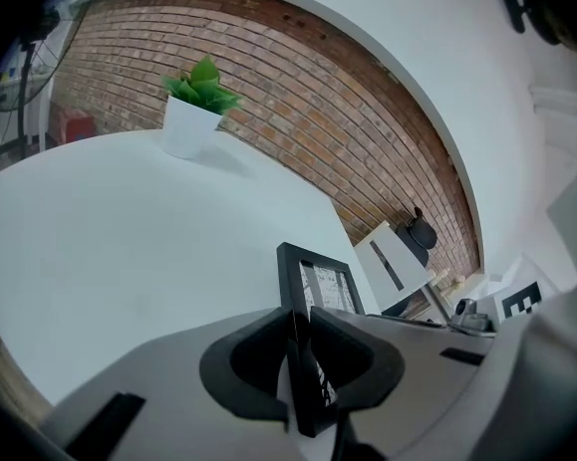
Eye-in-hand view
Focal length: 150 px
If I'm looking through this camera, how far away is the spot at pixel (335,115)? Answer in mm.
It's about 558mm away.
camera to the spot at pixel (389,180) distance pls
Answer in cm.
It's roughly 70.3cm from the lens.
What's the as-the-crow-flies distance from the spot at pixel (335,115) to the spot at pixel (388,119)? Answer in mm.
They're about 269mm apart.
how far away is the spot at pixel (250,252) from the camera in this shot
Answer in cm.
Roughly 17.7cm from the viewpoint.
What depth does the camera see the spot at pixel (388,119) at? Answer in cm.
Somewhere near 54.1cm.
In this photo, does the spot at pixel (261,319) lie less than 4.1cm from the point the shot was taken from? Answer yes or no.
no
